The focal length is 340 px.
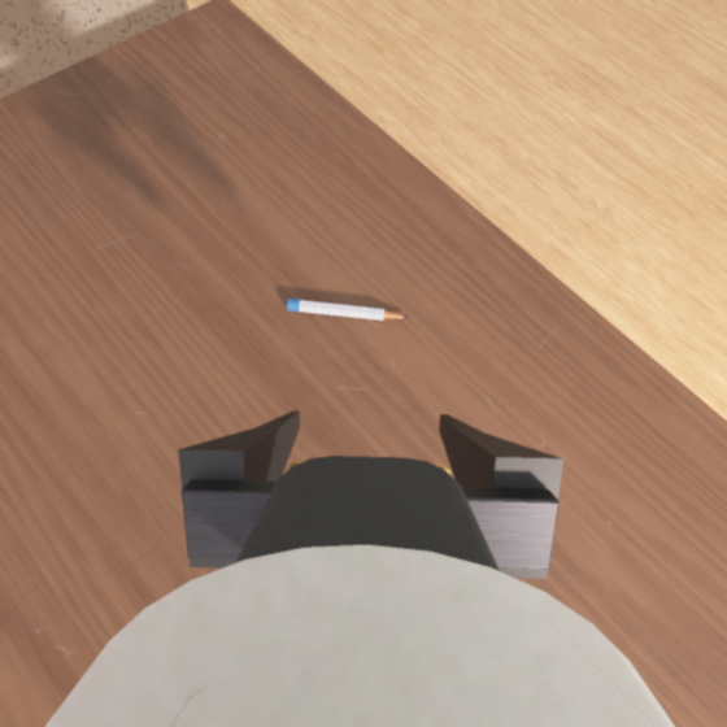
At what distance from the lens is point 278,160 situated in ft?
1.076

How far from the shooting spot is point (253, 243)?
300 millimetres

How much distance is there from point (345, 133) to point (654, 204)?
5.341ft

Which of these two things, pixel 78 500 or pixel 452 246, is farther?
pixel 452 246

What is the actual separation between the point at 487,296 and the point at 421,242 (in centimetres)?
7.7

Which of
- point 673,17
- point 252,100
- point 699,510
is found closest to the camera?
point 699,510

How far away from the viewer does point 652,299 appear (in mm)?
1249

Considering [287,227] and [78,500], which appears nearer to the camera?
[78,500]

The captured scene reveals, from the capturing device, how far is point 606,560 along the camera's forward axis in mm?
246

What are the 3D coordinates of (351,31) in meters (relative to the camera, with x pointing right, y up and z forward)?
(-0.055, 1.492, 1.549)

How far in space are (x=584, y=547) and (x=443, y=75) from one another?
1888 millimetres

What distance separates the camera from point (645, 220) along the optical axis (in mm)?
1354

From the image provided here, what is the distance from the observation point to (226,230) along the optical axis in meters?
0.302

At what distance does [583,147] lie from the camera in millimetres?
1444

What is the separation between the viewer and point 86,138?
1.049 feet

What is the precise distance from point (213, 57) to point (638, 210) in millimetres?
1625

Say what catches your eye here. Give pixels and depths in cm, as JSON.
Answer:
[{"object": "pencil", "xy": [342, 309], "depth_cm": 27.8}]

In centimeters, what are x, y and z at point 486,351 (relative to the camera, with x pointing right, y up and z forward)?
(10.2, 1.0, 28.6)
